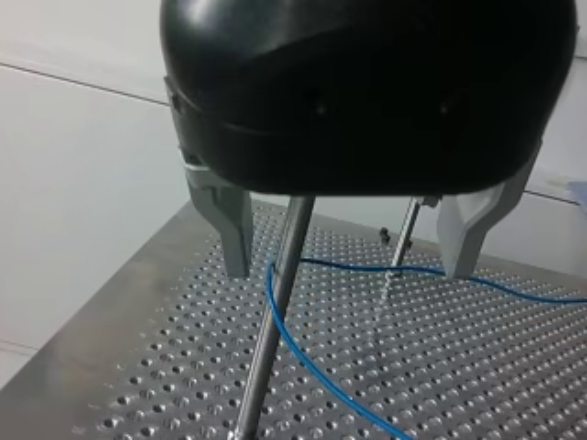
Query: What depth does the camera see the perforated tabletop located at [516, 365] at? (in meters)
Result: 0.463 meters
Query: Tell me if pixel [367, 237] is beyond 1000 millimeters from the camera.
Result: No
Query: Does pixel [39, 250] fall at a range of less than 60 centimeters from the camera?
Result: No
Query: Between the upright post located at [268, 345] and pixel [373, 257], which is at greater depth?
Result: Pixel [373, 257]
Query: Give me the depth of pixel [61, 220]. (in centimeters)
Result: 128.0 centimeters
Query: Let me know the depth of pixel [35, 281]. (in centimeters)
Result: 133.1 centimeters
